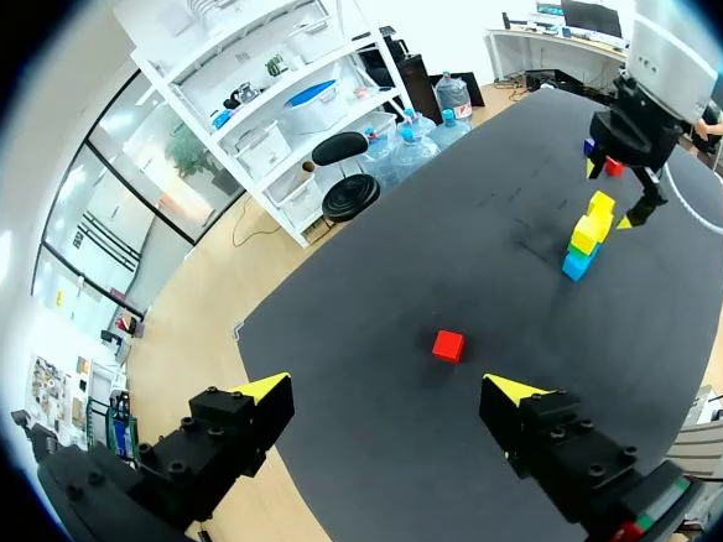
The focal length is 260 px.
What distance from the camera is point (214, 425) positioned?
63mm

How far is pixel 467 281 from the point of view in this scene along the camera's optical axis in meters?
0.352

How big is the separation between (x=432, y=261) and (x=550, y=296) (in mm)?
187

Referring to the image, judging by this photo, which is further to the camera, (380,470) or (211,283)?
(211,283)

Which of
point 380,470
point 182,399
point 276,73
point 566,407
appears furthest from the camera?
point 182,399

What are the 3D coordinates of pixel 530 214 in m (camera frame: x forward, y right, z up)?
(0.356, 0.274, 0.097)

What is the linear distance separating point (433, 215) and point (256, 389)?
41.9cm

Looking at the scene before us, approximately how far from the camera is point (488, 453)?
0.723 ft

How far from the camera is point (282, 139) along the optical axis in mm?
1296

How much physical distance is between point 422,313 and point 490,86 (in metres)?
3.002

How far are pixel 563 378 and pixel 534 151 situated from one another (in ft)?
1.489

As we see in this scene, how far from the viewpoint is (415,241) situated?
0.431 m

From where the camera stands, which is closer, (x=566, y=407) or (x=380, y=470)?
(x=566, y=407)

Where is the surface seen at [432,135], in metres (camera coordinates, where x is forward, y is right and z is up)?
(1.293, 0.385, 0.772)

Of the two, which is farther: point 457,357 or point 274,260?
point 274,260

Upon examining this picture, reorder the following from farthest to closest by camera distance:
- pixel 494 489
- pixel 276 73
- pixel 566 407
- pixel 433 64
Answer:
pixel 433 64, pixel 276 73, pixel 494 489, pixel 566 407

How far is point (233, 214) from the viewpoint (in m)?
2.767

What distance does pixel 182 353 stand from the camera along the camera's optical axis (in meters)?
1.901

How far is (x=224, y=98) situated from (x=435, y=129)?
54.19 inches

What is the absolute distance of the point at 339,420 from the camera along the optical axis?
325 millimetres

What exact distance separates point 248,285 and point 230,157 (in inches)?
40.79

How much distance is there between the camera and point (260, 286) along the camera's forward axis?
1.818 metres

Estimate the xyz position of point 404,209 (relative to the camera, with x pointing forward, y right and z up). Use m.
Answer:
(0.482, 0.080, 0.117)
